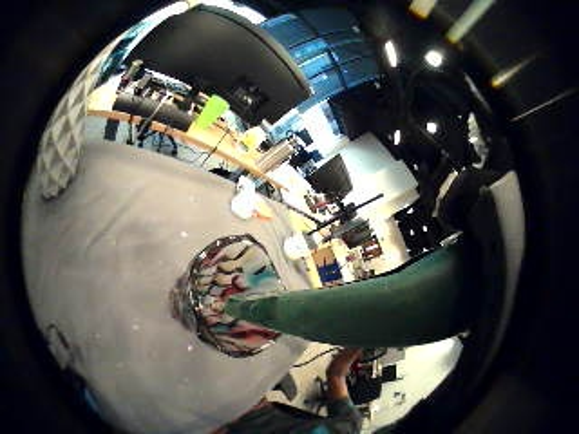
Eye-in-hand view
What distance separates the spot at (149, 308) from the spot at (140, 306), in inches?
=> approx. 0.8 inches
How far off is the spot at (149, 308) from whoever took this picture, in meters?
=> approx. 0.216 meters
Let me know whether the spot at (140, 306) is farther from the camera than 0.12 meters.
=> yes
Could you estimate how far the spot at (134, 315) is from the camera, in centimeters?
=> approx. 19.1 centimeters
